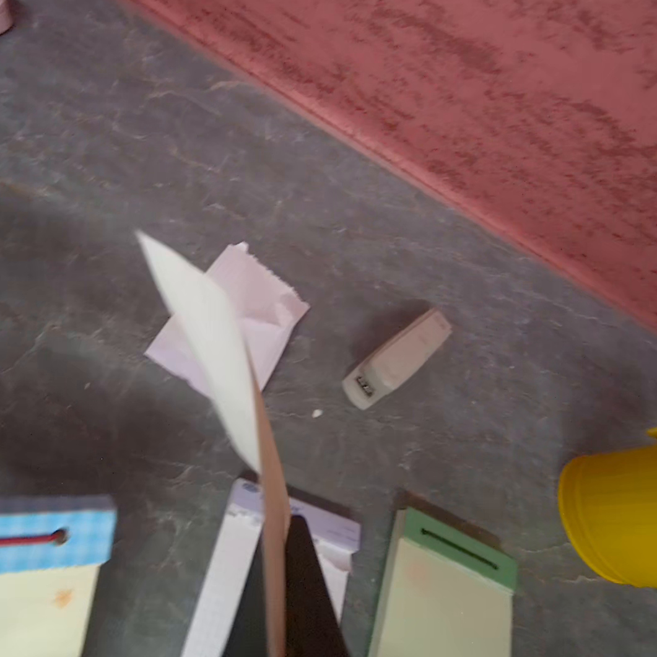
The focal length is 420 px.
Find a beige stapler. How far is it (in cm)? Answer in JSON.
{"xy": [397, 358], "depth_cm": 31.6}
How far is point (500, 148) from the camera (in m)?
0.43
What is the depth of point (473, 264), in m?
0.45
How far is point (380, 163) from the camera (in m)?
0.47
